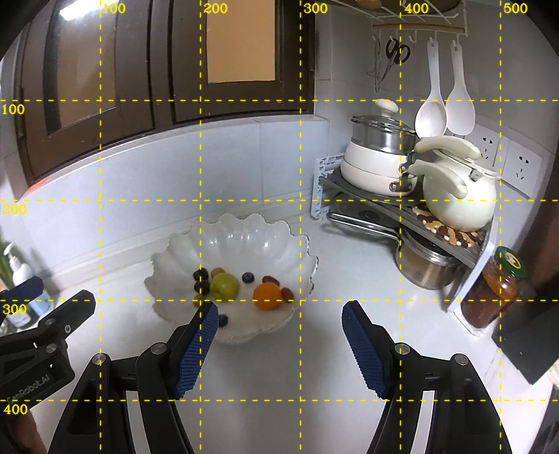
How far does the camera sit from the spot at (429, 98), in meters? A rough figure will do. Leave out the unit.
0.31
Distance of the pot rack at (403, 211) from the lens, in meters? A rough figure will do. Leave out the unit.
0.37
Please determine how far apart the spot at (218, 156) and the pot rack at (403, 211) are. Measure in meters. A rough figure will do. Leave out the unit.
0.38
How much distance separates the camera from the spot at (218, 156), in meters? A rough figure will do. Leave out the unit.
0.44
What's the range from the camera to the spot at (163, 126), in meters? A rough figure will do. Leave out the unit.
0.40
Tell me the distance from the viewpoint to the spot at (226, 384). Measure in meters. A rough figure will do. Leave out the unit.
0.24
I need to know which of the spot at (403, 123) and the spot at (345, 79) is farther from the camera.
spot at (345, 79)
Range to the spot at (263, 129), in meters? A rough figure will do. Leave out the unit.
0.45
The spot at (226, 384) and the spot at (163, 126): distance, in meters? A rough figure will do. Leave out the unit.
0.49
